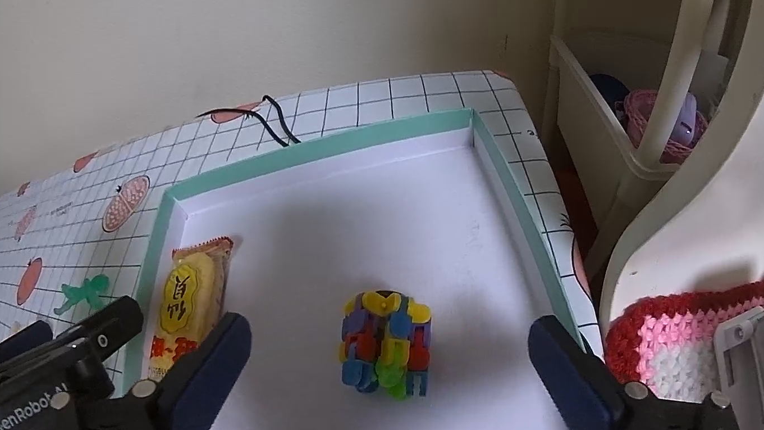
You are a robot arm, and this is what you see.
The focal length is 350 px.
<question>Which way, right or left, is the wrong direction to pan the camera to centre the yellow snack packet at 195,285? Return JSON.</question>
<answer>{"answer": "right"}</answer>
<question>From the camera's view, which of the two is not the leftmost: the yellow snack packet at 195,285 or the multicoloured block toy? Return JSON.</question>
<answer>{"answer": "the multicoloured block toy"}</answer>
